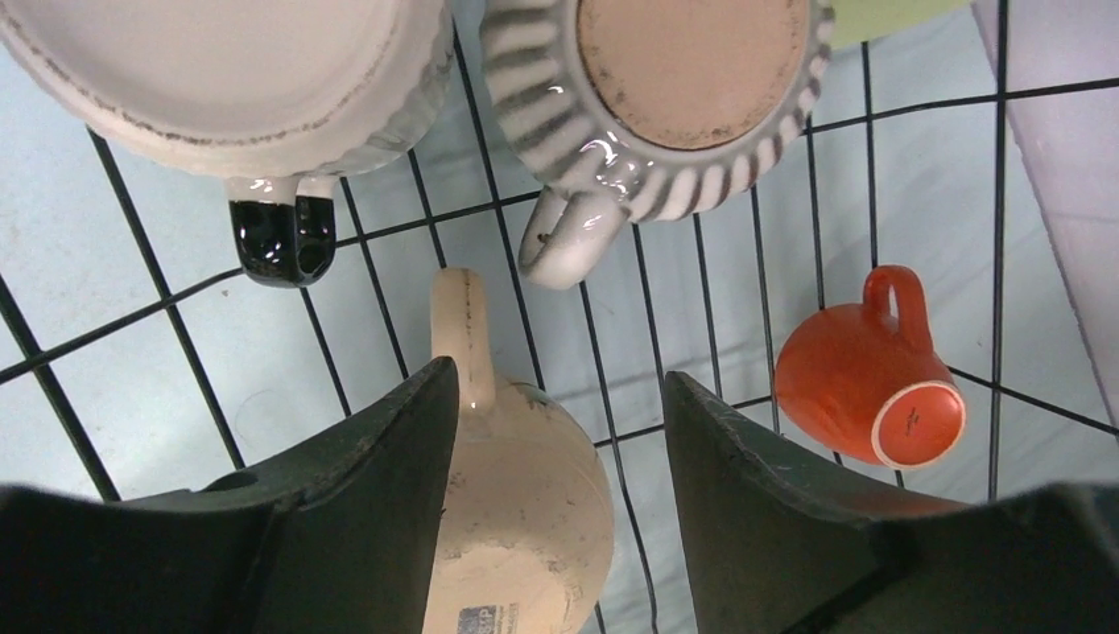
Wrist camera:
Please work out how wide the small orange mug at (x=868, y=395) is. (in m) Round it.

0.06 m

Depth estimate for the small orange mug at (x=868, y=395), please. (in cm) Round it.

21 cm

